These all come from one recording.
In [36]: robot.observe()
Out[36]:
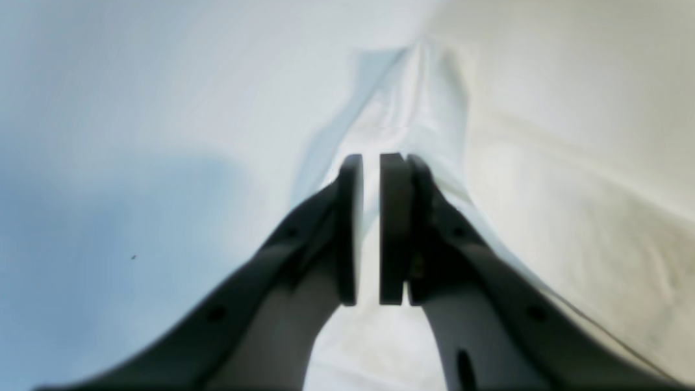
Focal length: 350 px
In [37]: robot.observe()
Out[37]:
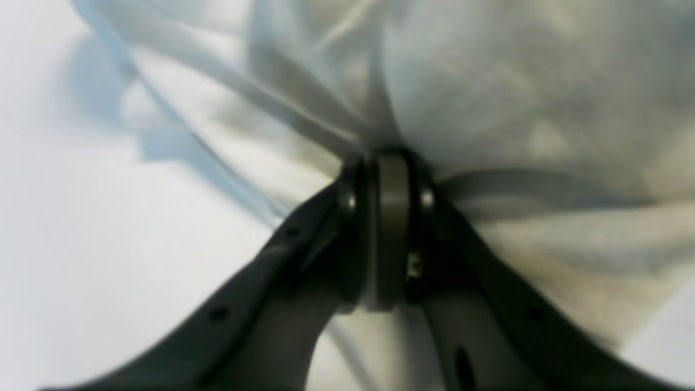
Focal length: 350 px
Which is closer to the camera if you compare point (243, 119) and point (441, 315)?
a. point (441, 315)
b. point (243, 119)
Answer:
a. point (441, 315)
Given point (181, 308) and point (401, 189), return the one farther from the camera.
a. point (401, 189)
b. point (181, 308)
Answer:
b. point (181, 308)
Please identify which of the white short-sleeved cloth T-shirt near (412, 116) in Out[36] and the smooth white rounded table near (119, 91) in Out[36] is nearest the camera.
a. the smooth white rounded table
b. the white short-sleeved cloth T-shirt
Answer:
b. the white short-sleeved cloth T-shirt
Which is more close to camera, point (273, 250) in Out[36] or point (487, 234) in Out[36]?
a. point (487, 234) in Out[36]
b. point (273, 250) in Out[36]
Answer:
b. point (273, 250) in Out[36]
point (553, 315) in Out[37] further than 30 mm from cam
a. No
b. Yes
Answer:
b. Yes
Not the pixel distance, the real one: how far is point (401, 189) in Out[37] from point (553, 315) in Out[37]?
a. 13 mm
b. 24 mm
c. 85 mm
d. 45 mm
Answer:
d. 45 mm
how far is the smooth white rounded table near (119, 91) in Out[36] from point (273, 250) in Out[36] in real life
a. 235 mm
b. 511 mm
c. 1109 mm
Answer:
a. 235 mm
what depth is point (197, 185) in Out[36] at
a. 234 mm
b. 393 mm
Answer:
a. 234 mm
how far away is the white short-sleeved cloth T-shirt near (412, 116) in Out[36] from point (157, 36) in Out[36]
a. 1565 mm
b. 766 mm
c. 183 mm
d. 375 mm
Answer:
c. 183 mm
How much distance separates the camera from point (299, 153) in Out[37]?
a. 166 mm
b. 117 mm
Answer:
b. 117 mm
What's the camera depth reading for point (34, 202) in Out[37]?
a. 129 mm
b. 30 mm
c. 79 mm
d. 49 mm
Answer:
a. 129 mm
